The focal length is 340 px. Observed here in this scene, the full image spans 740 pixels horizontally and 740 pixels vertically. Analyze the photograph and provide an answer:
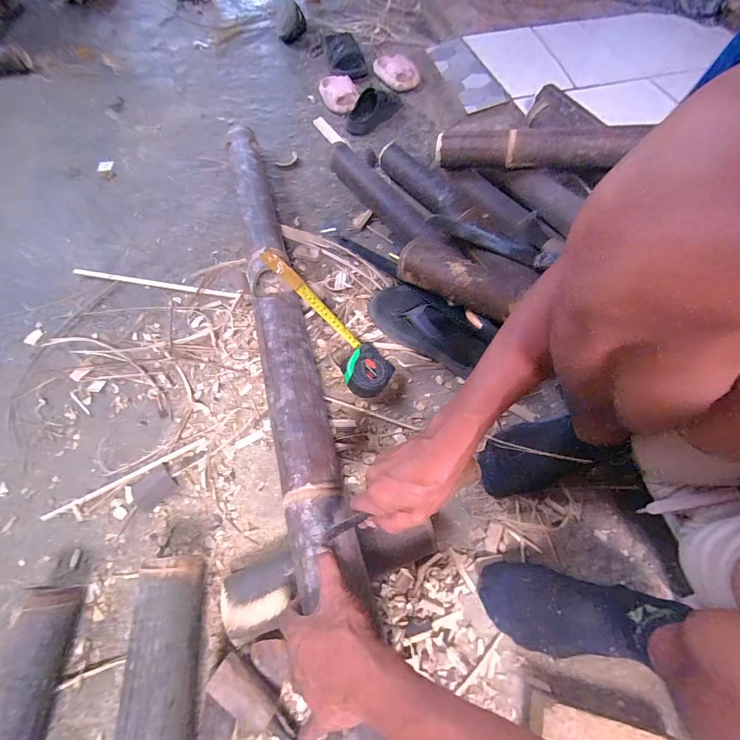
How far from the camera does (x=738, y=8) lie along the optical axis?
1111 millimetres

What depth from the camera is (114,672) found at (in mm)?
432

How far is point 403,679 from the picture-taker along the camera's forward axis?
0.271 meters

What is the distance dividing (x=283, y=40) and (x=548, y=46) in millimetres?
860

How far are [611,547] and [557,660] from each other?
0.166m

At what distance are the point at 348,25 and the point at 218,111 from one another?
2.003 feet

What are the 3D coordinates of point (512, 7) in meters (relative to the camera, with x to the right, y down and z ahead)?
(0.483, -1.228, 1.165)

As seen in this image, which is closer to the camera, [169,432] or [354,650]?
[354,650]

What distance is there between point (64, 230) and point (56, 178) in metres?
0.217

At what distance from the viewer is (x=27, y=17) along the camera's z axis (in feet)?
3.880

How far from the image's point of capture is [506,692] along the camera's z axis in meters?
0.422

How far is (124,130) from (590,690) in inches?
60.08

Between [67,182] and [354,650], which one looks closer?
[354,650]

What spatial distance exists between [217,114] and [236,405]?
0.922 metres

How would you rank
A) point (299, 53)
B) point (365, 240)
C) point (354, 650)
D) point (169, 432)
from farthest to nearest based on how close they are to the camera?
point (299, 53), point (365, 240), point (169, 432), point (354, 650)

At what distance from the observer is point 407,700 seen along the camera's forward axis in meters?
0.257

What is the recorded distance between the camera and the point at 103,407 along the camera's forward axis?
1.978 ft

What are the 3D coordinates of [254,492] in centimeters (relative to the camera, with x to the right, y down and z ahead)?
(-17.8, 19.0, 53.1)

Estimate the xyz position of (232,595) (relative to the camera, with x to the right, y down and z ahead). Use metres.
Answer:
(-0.170, 0.279, 0.425)

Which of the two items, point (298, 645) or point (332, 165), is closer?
point (298, 645)

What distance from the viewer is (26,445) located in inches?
22.37

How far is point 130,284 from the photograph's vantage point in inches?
28.29

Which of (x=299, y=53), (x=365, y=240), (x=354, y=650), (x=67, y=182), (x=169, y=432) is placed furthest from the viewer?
(x=299, y=53)
